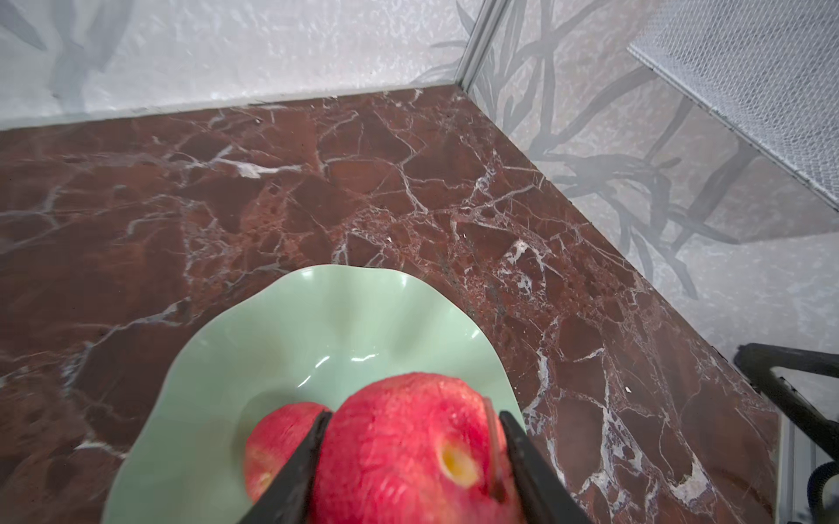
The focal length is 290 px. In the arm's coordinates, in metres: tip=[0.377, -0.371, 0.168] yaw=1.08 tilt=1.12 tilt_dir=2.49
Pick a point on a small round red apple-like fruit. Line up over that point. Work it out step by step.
Small round red apple-like fruit: pixel (415, 463)
Spot straight below the gripper: (415, 430)
Error right in the image ≈ -0.008 m
Error up in the image ≈ -0.010 m
Image right, in the arm's axes = (cos(yaw), sin(yaw)) = (cos(1.08), sin(1.08)) = (0.471, 0.882)
Image up, in the arm's axes = (-sin(yaw), cos(yaw)) = (-0.882, 0.471)
Move = error right · image right + error up · image up = -0.008 · (0.471, 0.882) + (-0.010) · (-0.882, 0.471) = (0.005, -0.012) m
New position = tip + move = (0.377, -0.371) + (0.005, -0.012) = (0.382, -0.383) m
Length of the move = √(0.005² + (-0.012)²) = 0.013 m
Lined up before the move (within 0.02 m)? 0.013 < 0.02, so yes
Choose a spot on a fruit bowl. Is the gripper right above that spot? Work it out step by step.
Fruit bowl: pixel (342, 326)
Spot straight below the gripper: (415, 430)
Error right in the image ≈ -0.020 m
Error up in the image ≈ 0.086 m
Image right, in the arm's axes = (cos(yaw), sin(yaw)) = (cos(1.08), sin(1.08)) = (0.471, 0.882)
Image up, in the arm's axes = (-sin(yaw), cos(yaw)) = (-0.882, 0.471)
Move = error right · image right + error up · image up = -0.020 · (0.471, 0.882) + 0.086 · (-0.882, 0.471) = (-0.085, 0.023) m
New position = tip + move = (0.377, -0.371) + (-0.085, 0.023) = (0.292, -0.348) m
Length of the move = √((-0.085)² + 0.023²) = 0.088 m
Lined up (within 0.02 m)? 0.088 ≥ 0.02, so no
